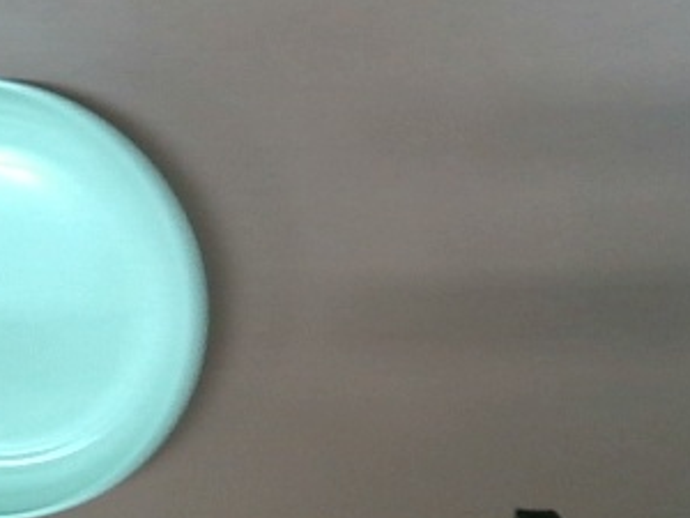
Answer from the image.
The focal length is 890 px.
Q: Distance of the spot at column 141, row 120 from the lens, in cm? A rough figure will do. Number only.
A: 39
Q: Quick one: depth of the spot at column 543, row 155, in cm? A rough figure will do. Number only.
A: 40
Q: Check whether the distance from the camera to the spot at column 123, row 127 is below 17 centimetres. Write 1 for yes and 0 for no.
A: 0
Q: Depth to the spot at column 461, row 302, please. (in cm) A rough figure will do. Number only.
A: 41
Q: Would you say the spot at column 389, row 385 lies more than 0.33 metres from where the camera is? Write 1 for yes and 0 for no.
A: 1
